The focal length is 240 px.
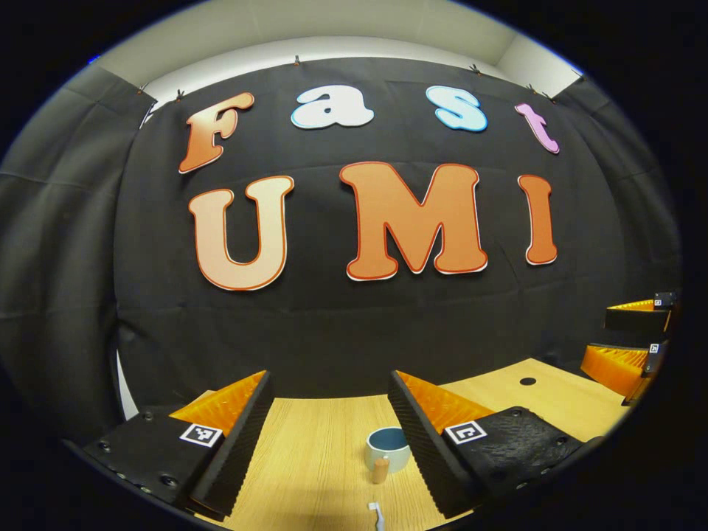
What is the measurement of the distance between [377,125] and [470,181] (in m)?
0.354

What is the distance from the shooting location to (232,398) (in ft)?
0.308

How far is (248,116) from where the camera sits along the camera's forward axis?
0.616 meters

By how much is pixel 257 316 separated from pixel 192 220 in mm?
399

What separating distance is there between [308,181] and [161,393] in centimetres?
102.8

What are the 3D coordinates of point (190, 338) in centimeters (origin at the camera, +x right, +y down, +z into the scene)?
(-51.7, 26.7, 58.8)

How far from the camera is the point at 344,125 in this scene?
24.30 inches

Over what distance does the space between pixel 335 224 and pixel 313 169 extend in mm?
196

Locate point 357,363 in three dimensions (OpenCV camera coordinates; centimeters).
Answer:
(1.6, 32.6, 63.6)

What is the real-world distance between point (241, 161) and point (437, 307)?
78.7cm

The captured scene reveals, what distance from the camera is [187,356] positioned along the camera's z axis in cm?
58.2

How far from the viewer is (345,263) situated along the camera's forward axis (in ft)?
2.101

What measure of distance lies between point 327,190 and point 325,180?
37mm

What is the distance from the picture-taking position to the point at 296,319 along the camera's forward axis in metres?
0.627

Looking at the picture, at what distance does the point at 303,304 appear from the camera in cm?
63.0

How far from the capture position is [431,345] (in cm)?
65.9

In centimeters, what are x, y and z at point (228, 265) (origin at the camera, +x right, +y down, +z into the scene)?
(-35.2, -0.3, 60.1)

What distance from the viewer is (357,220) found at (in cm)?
63.5
